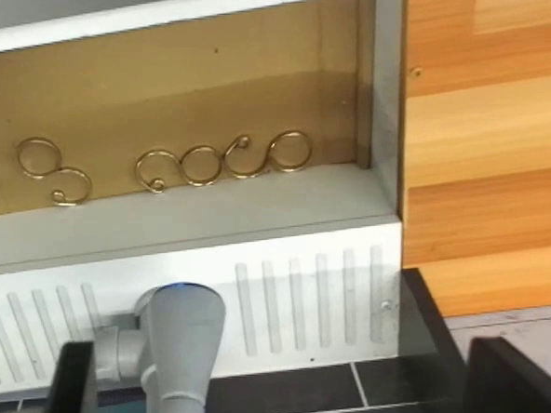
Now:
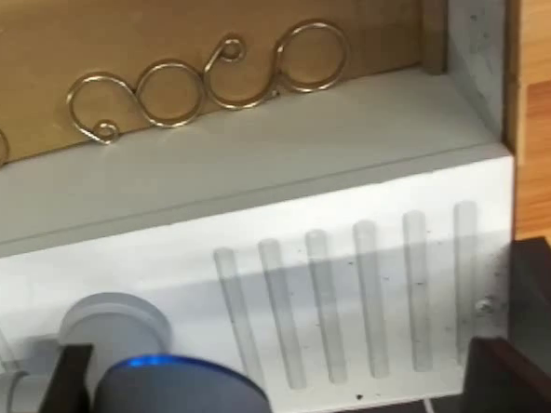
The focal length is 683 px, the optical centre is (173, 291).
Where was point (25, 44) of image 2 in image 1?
[119, 129]
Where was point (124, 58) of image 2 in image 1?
[175, 142]
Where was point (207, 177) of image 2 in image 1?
[231, 221]
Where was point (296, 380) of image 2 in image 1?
[275, 347]
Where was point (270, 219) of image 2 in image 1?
[264, 249]
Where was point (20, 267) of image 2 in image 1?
[117, 267]
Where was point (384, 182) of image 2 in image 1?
[333, 232]
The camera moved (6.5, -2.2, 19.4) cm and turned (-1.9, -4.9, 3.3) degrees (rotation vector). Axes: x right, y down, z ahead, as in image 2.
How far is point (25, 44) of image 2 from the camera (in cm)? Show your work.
In image 1: (119, 129)
Lens distortion: small
Corrected for the turn = (119, 129) rotated by (1.9, 4.9, -3.3) degrees = (167, 107)
Disparity in x = 167 - 25 = 142 px
Pixels from centre = 167 - 173 = -6 px
Depth = (focal length * move right - pixels from centre * move ahead) / disparity = (683 * 6.5 - (-6) * 19.4) / 142 = (4439.5 - (-116.4)) / 142 = 4555.9 / 142 = 32.1 cm
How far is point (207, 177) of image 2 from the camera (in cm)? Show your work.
In image 1: (231, 221)
Lens distortion: small
Corrected for the turn = (231, 221) rotated by (1.9, 4.9, -3.3) degrees = (286, 192)
Disparity in x = 286 - 207 = 79 px
Pixels from centre = 286 - 173 = 113 px
Depth = (focal length * move right - pixels from centre * move ahead) / disparity = (683 * 6.5 - 113 * 19.4) / 79 = (4439.5 - 2192.2) / 79 = 2247.3 / 79 = 28.4 cm
